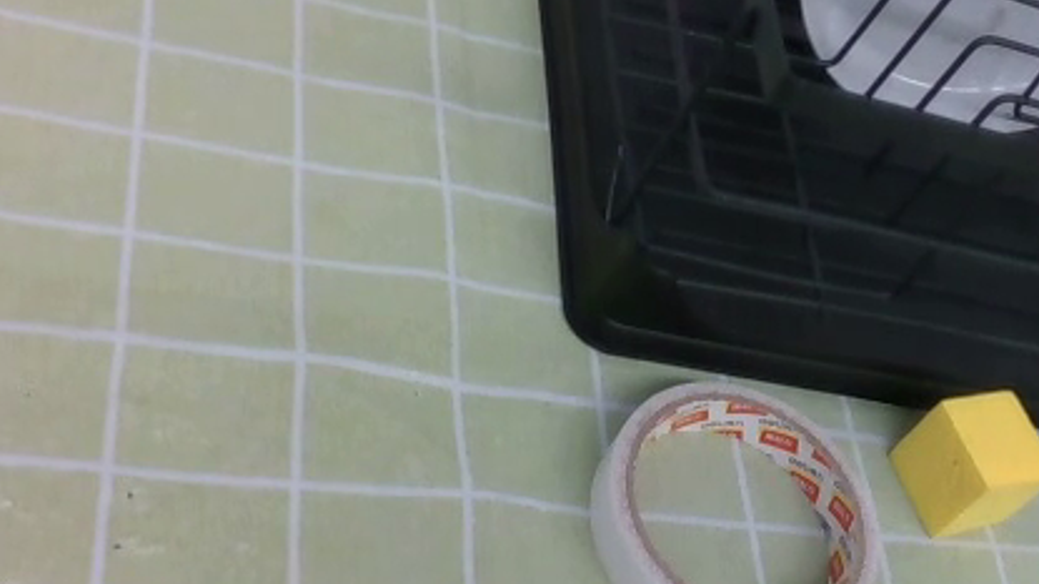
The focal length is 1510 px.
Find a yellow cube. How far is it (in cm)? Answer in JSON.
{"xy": [975, 459], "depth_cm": 51.2}
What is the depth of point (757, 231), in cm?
55.7
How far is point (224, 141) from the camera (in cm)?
50.2
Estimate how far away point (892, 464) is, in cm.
54.5
